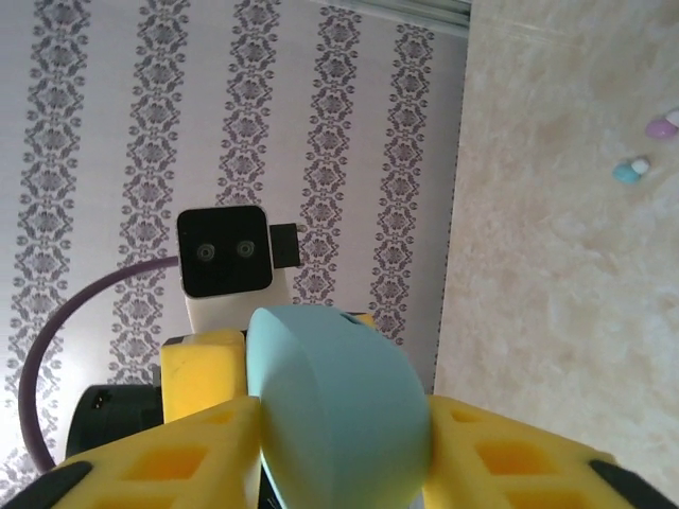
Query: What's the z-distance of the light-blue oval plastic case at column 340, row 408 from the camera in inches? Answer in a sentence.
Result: It's roughly 2.8 inches from the lens.
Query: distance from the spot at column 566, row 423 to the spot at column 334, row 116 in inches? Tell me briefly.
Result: Approximately 21.5 inches.
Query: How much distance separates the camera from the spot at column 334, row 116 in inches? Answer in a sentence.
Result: The depth is 27.5 inches.
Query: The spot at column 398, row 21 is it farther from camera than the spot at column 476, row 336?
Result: yes
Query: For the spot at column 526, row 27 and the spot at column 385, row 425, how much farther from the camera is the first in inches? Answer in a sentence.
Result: The spot at column 526, row 27 sits 17.7 inches further back.
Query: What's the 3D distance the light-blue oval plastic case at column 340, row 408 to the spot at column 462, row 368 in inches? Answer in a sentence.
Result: It's about 22.7 inches.
